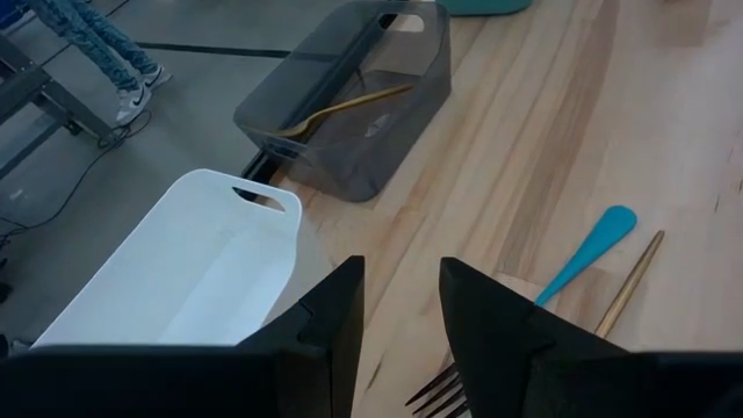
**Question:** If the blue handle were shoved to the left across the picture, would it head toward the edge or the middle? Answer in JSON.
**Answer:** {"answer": "the middle"}

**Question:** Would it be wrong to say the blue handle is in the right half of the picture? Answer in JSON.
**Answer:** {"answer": "no"}

